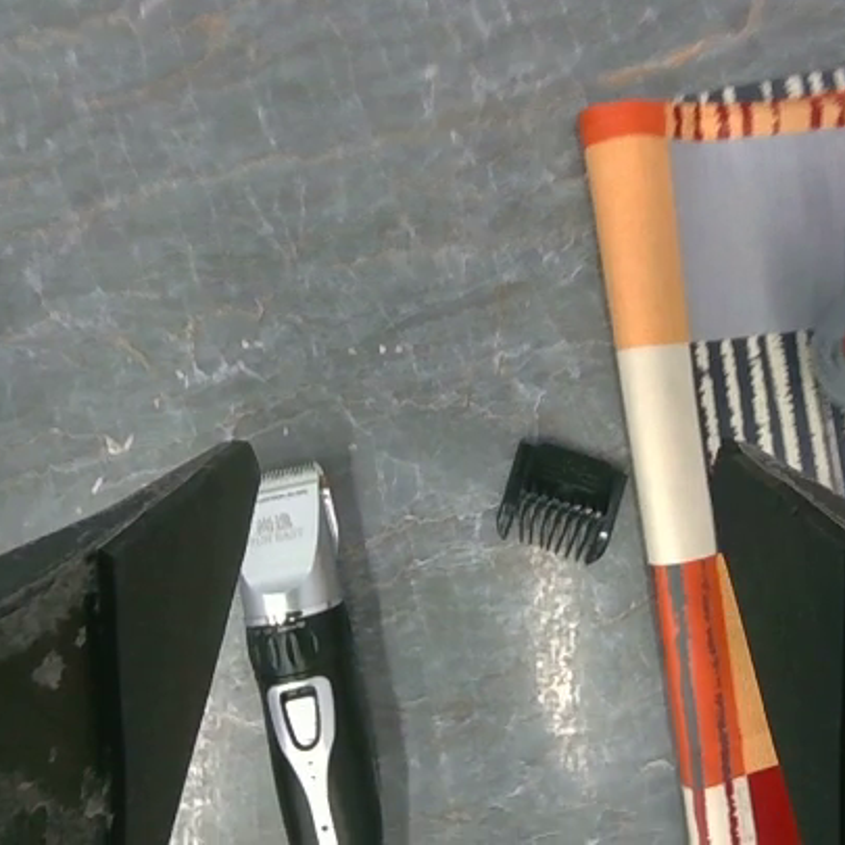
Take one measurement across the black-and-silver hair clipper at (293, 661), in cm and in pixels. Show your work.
Physical size ≈ 3.7 cm
Edges: (256, 668), (353, 652)
Size in pixels = √((353 - 256)² + (668 - 652)²) = 98 px
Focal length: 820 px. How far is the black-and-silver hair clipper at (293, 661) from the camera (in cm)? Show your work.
Distance = focal length × physical size / size in pixels = 820 × 3.7 / 98 = 31.0 cm
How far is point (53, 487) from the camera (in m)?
0.353
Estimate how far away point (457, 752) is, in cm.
34.6
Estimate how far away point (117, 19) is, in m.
0.380
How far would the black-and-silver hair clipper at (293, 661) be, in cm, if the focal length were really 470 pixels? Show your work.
Distance = focal length × physical size / size in pixels = 470 × 3.7 / 98 = 17.7 cm
